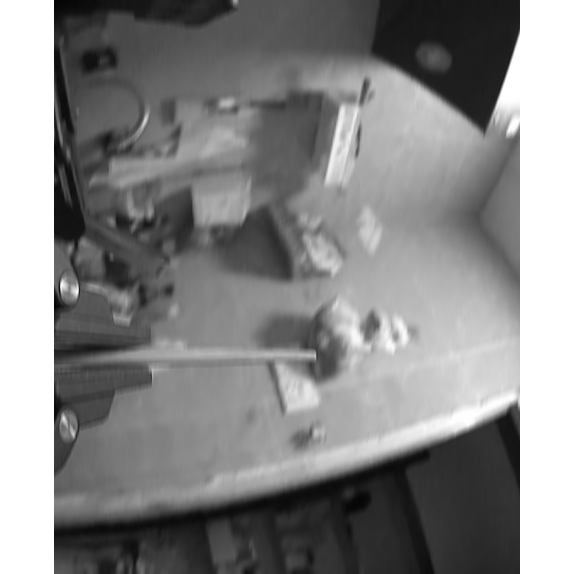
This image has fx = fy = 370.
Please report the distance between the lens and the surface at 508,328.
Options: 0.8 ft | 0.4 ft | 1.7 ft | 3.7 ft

3.7 ft

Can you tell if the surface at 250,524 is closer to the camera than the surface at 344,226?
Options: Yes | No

No

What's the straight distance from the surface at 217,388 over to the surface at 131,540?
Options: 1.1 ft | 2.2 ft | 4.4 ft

4.4 ft

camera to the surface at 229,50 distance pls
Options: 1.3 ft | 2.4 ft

2.4 ft

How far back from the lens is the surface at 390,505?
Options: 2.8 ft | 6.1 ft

6.1 ft

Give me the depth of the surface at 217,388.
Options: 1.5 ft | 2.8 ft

2.8 ft

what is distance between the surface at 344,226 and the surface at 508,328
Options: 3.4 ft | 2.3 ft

2.3 ft

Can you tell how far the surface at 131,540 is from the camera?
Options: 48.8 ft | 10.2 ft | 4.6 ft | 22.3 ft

4.6 ft

